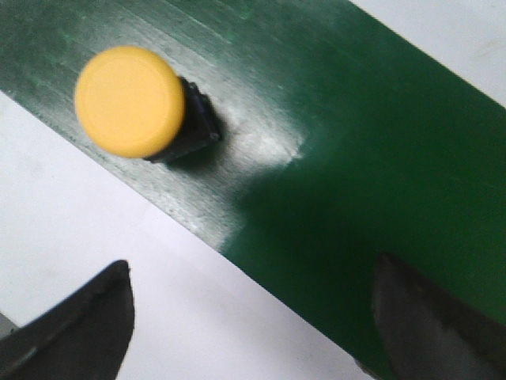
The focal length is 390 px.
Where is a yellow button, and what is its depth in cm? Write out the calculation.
Position in the image: (129, 99)
Edge pixels: (129, 46), (129, 157)
Apparent span = 157 − 46 = 111 px
Real span ≈ 3.8 cm
Distance = focal length × real span ÷ apparent span = 390 × 3.8 ÷ 111 = 13.4 cm
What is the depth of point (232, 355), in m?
0.280
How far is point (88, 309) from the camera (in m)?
0.086
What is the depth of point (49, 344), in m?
0.072
